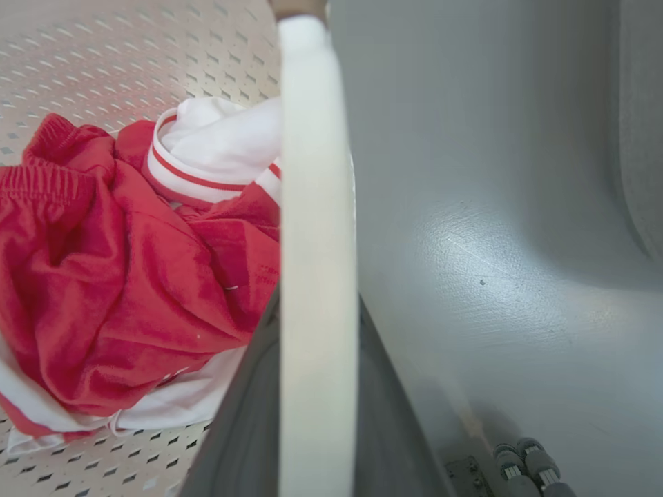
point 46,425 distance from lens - 6 in
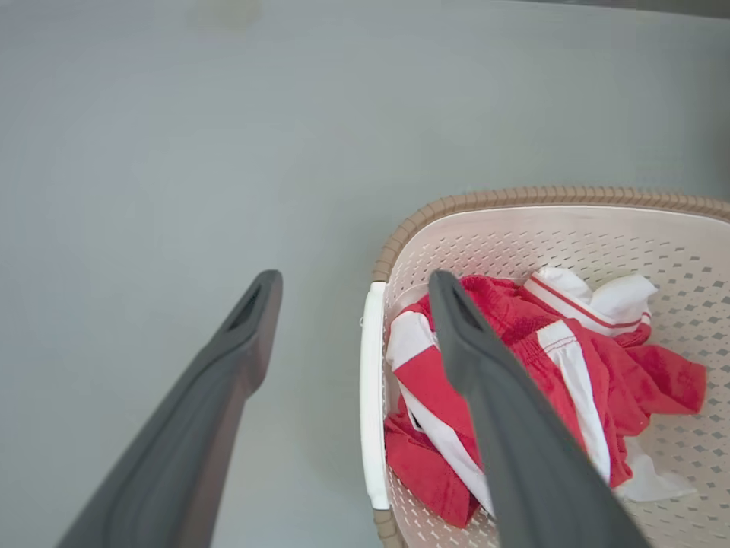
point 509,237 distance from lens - 11 in
